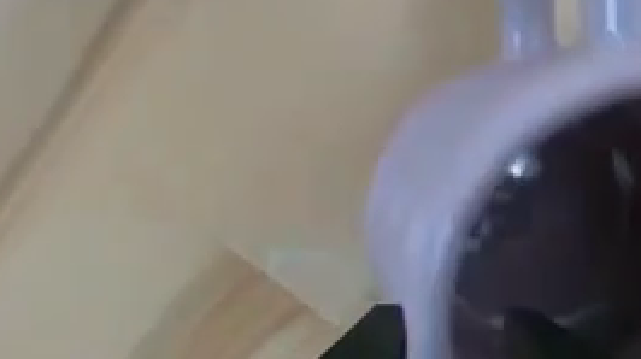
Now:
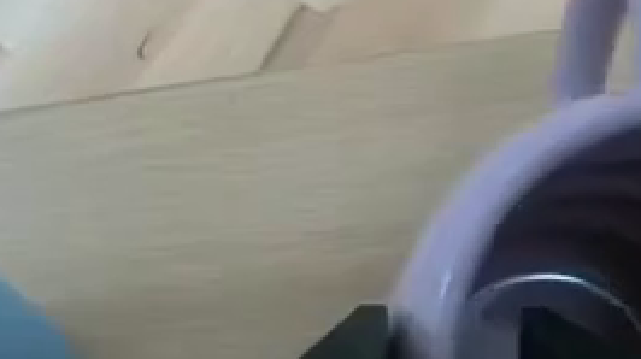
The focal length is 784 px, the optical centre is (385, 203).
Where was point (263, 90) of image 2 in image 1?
out of view
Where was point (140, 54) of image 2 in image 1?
out of view
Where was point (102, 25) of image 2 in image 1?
out of view
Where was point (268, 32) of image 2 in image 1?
out of view
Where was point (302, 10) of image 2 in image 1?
out of view
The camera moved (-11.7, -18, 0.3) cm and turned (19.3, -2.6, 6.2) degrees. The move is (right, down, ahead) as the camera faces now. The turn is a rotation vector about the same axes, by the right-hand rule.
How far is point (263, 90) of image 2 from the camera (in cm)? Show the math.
Same point in image 1: out of view, so can't triangulate
Depth ~ 22.1 cm
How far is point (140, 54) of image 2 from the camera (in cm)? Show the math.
Same point in image 1: out of view, so can't triangulate
Depth ~ 26.8 cm
